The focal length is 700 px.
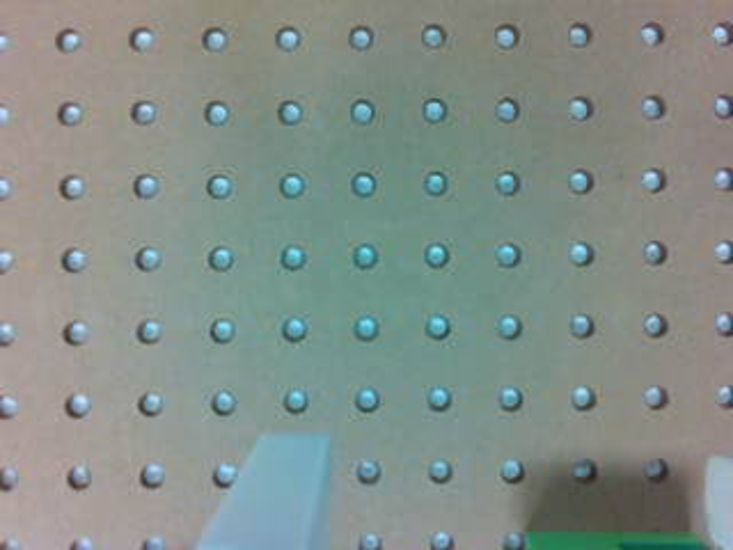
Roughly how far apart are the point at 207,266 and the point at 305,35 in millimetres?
88

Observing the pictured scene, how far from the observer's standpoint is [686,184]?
0.810 feet

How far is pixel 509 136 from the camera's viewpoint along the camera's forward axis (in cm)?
24.6

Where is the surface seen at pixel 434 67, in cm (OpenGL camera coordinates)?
(2.3, 7.2, -24.6)

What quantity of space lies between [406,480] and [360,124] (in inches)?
4.95

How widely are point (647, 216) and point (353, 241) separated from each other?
103mm

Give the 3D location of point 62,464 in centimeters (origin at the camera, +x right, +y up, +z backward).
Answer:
(-10.7, -6.7, -24.8)

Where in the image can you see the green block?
(615, 541)

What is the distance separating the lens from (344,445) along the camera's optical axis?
24.8 centimetres

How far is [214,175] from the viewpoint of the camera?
24.6 centimetres

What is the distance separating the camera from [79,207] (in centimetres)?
24.7

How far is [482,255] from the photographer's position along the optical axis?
247 mm

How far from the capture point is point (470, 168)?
0.808 ft

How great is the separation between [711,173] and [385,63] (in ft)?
0.39

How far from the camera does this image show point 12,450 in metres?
0.25
